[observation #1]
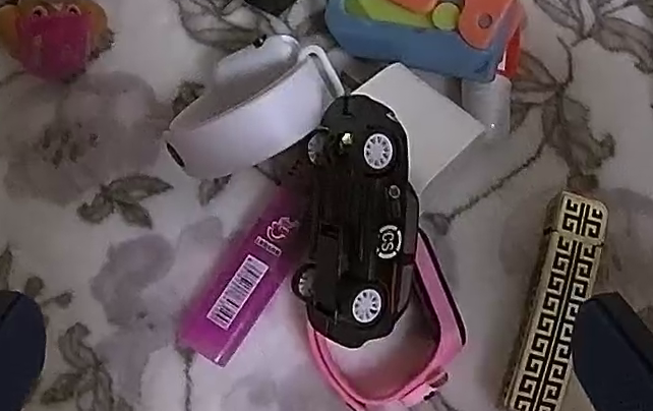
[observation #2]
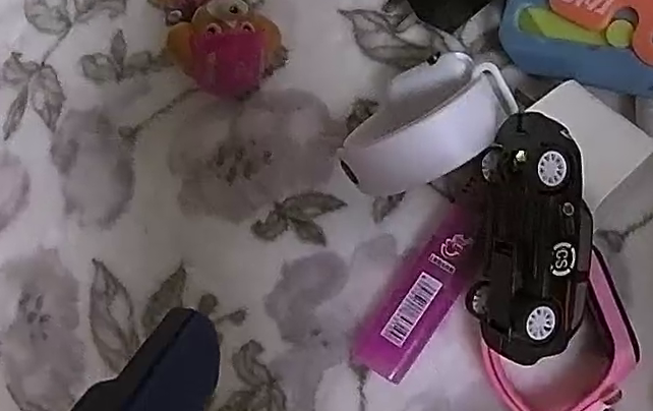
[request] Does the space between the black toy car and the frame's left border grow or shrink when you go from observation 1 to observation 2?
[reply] grow
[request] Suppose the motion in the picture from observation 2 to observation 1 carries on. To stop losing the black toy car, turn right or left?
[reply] left
